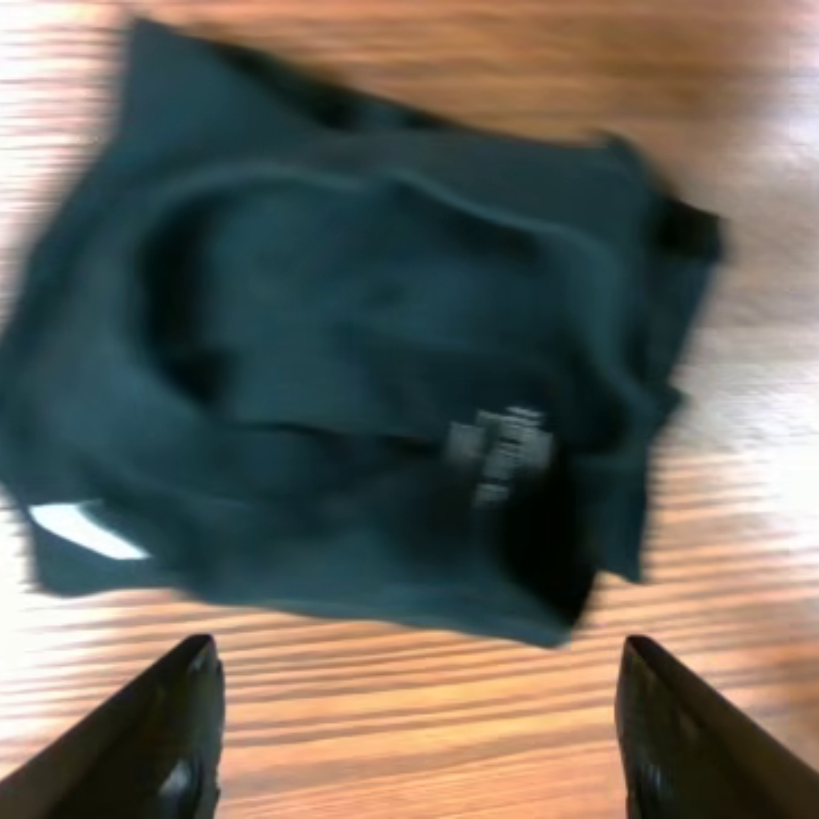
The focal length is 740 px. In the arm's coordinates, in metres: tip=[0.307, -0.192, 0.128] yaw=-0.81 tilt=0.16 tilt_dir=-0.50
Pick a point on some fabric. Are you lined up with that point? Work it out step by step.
Fabric: at (326, 399)
Going straight down, the gripper lands at: (369, 419)
Offset right in the picture ≈ -0.010 m
Offset up in the picture ≈ 0.005 m
Picture right, in the arm's axes = (cos(yaw), sin(yaw)) = (cos(-0.81), sin(-0.81)) = (0.689, -0.724)
Picture up, in the arm's axes = (-sin(yaw), cos(yaw)) = (0.724, 0.689)
Move = offset right × picture right + offset up × picture up = -0.010 × (0.689, -0.724) + 0.005 × (0.724, 0.689) = (-0.003, 0.011) m
Target = tip + move = (0.307, -0.192) + (-0.003, 0.011) = (0.304, -0.181) m
Length of the move = √((-0.003)² + 0.011²) = 0.011 m
Lined up (within 0.02 m)? 0.011 < 0.02, so yes
